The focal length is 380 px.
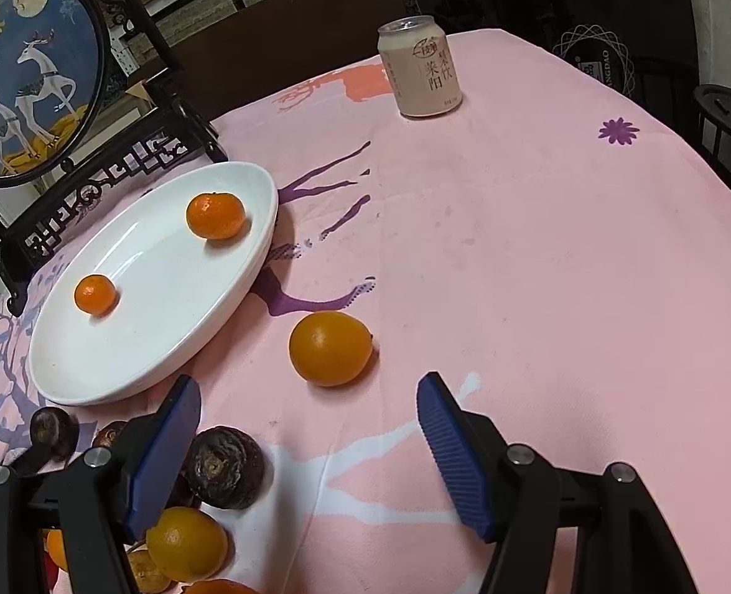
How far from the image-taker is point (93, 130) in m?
1.003

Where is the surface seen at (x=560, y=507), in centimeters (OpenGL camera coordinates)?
(4.2, -4.3, -6.3)

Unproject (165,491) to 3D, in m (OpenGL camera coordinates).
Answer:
(-0.049, -0.051, -0.079)

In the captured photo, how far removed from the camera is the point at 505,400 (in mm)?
153

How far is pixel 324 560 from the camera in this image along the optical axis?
13.0 centimetres

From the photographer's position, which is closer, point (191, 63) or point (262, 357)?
point (262, 357)

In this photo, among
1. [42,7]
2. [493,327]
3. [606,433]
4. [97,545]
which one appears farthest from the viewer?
[42,7]

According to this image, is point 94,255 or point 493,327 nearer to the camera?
point 493,327

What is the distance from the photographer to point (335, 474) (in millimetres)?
156

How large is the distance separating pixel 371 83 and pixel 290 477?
0.448 m

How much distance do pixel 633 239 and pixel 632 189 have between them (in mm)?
43

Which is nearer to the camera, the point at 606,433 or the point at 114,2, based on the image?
the point at 606,433

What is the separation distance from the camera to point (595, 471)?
0.120m

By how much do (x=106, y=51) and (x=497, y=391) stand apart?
53.7cm

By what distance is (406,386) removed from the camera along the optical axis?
173 millimetres

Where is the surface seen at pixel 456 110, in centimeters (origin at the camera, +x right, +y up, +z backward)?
(9.1, 17.2, -32.3)

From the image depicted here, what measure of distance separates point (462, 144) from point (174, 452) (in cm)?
28.5

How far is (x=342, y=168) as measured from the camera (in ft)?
1.016

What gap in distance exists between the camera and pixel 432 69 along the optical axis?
29.1cm

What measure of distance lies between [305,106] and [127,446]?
46.5 centimetres

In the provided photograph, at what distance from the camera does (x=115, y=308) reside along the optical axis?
0.279 meters

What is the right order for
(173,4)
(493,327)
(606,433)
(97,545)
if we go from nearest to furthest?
(97,545)
(606,433)
(493,327)
(173,4)

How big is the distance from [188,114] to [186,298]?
0.287 meters
